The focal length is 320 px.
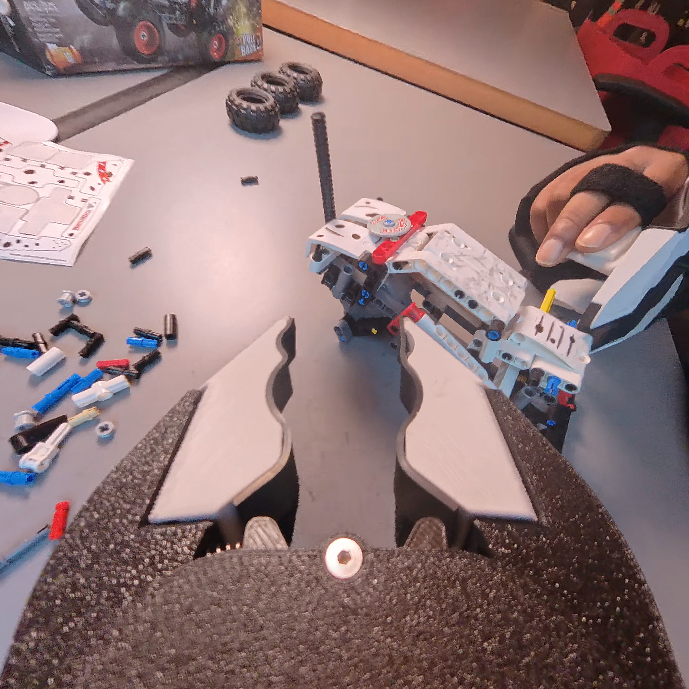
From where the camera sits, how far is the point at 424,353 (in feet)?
0.361

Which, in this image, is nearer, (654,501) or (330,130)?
(654,501)

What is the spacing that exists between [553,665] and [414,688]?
19 millimetres

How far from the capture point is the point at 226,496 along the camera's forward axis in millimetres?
65

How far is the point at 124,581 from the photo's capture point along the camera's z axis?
52 mm

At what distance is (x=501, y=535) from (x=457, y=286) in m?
0.117

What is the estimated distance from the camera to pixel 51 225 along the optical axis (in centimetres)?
23.6

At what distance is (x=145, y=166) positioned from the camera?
0.975ft

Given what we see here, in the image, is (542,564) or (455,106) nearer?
(542,564)

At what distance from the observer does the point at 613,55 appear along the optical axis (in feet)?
2.508

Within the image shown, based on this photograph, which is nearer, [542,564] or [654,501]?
[542,564]

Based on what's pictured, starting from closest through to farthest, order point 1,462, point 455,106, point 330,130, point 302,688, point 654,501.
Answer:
1. point 302,688
2. point 1,462
3. point 654,501
4. point 330,130
5. point 455,106

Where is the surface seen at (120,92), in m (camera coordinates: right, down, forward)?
(-0.236, -0.264, 0.357)

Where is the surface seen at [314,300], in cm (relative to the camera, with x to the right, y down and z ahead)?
(-2.1, -3.2, 24.6)

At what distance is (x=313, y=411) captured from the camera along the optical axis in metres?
0.196

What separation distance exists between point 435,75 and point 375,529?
643mm

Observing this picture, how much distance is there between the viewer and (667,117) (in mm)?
685

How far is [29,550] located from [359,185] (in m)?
0.361

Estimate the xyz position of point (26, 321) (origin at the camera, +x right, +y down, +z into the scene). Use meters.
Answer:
(-0.187, -0.013, 0.196)

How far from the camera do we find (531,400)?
0.169 metres

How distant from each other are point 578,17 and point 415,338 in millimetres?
3536

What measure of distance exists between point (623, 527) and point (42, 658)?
0.264 meters

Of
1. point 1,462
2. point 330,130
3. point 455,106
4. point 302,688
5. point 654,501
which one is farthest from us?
point 455,106
